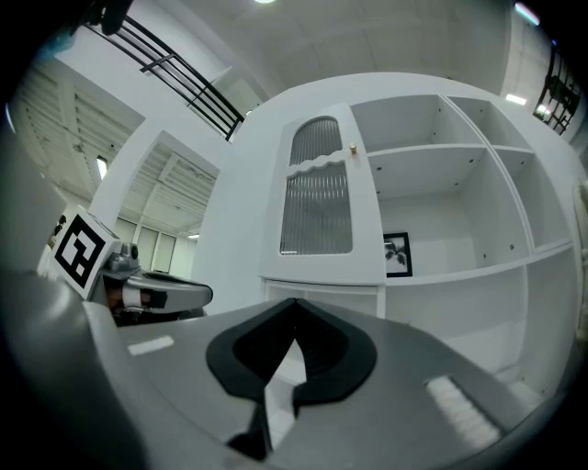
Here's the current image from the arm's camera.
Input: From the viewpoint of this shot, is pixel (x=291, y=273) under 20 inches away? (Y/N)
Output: Y
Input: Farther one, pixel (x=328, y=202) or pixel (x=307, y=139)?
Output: pixel (x=307, y=139)
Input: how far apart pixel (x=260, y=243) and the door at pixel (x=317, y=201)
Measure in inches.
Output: 19.2
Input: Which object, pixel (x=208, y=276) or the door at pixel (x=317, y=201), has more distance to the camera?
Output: pixel (x=208, y=276)
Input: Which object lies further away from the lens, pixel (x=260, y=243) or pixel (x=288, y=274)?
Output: pixel (x=260, y=243)
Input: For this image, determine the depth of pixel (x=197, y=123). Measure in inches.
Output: 42.5
